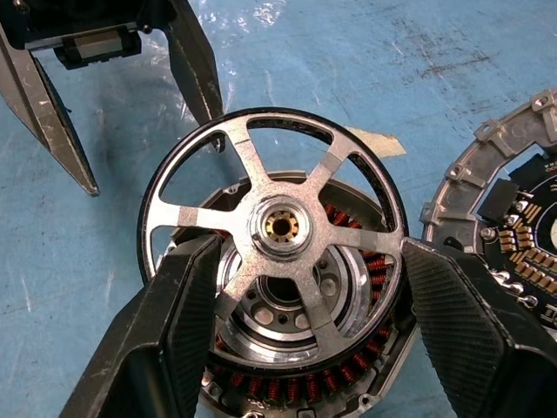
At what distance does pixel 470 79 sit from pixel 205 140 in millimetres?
206

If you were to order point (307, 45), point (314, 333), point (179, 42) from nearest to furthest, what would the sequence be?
point (314, 333), point (179, 42), point (307, 45)

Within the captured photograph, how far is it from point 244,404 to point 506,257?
0.093 meters

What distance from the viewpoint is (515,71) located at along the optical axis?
0.748ft

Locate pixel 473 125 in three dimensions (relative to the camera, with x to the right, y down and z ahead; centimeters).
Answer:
(11.8, -5.1, 20.2)

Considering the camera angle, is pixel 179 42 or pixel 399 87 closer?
pixel 179 42

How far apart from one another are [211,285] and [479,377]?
6.3 centimetres

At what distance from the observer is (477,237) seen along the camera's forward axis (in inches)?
4.37

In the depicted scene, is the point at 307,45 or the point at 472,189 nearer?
the point at 472,189

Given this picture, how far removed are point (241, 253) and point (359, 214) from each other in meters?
0.055

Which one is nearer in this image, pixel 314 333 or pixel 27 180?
pixel 314 333

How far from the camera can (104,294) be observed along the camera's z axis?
0.152 meters

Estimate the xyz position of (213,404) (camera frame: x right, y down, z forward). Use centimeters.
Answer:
(-1.9, 6.0, 10.6)

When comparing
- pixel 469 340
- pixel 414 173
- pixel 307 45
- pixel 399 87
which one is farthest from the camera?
pixel 307 45

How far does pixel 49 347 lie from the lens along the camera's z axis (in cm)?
14.0

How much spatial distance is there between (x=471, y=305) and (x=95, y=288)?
148 millimetres

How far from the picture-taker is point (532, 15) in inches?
10.41

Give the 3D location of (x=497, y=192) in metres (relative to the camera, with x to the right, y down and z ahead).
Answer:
(0.074, -0.006, 0.112)

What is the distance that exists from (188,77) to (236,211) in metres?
0.084

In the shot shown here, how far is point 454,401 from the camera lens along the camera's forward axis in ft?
0.248

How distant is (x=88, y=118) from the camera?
21.6cm

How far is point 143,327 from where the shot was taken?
62 mm

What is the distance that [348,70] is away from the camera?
234mm
